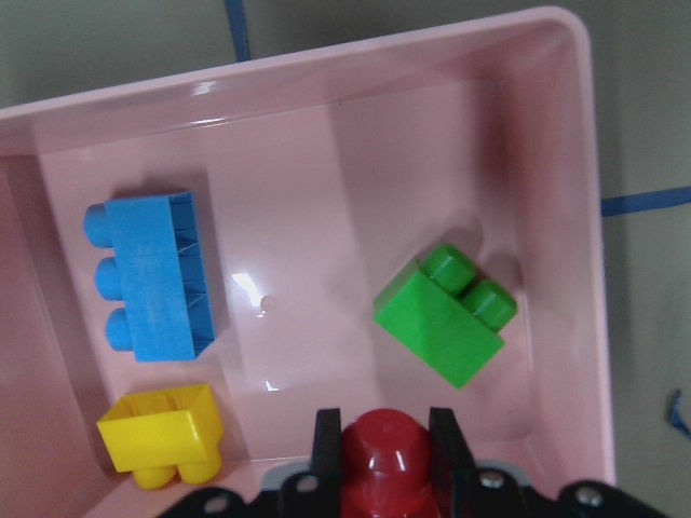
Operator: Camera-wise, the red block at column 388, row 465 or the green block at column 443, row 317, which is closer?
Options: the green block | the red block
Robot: the red block
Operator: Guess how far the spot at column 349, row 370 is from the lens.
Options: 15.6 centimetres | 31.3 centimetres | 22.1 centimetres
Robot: 31.3 centimetres
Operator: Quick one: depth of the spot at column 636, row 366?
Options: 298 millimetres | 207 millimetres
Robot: 298 millimetres
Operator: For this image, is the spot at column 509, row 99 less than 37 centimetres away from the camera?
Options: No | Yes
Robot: Yes
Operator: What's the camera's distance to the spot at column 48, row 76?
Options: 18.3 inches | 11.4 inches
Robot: 11.4 inches
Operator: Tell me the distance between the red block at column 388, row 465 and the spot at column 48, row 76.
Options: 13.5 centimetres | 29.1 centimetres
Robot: 29.1 centimetres
